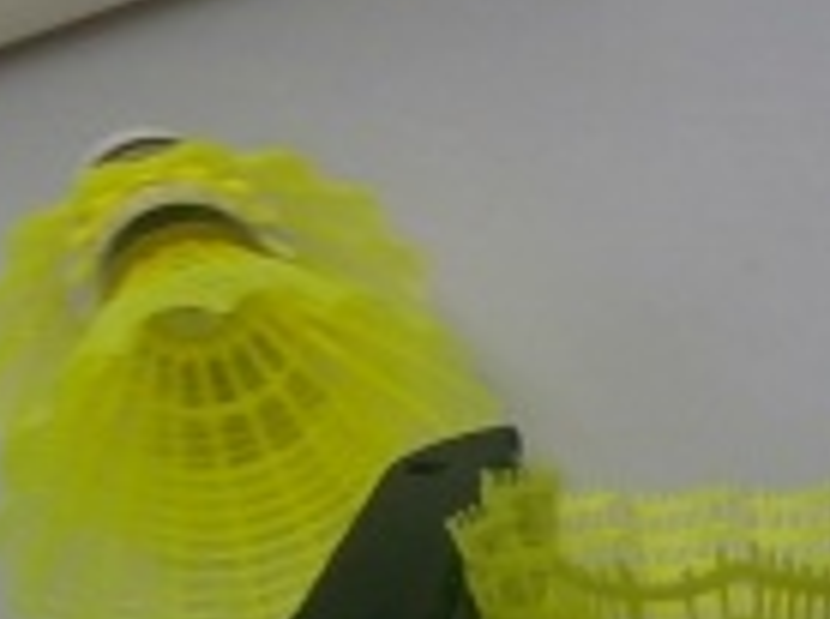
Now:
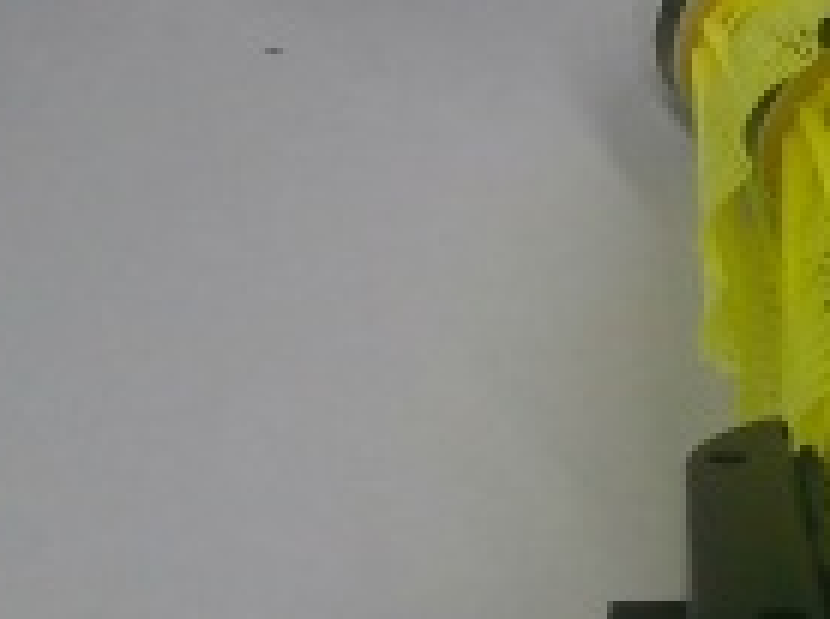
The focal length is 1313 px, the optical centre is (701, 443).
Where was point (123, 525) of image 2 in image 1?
out of view
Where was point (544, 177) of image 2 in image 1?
hidden
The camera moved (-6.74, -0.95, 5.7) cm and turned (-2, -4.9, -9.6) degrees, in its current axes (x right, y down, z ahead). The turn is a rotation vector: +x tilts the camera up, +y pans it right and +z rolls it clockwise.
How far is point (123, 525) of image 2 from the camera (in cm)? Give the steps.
In image 1: out of view, so can't triangulate
Depth ~ 14.7 cm
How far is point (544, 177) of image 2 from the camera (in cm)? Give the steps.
In image 1: hidden, so can't triangulate
Depth ~ 18.4 cm
